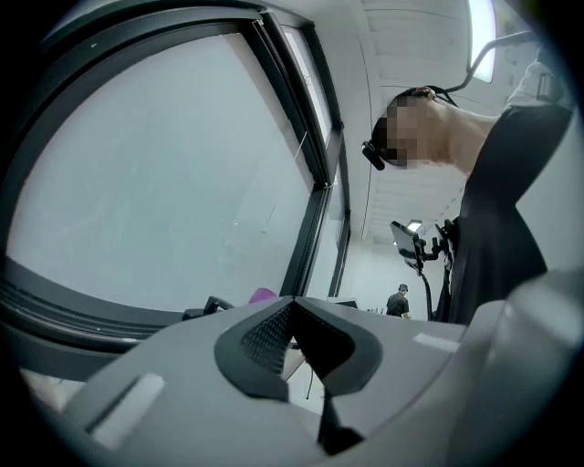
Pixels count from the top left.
| the spot at column 377, row 254 range from camera | 344.3cm |
| Euclidean the spot at column 264, row 113–the spot at column 219, row 227 | 39.6cm |
| the spot at column 264, row 113 depth estimate | 36.8cm |
| additional distance the spot at column 259, row 215 beyond the spot at column 233, row 167 | 12.9cm |
| range to the spot at column 221, row 177 | 30.0cm |
| shallower of the spot at column 219, row 227 and the spot at column 373, row 262 | the spot at column 219, row 227 |
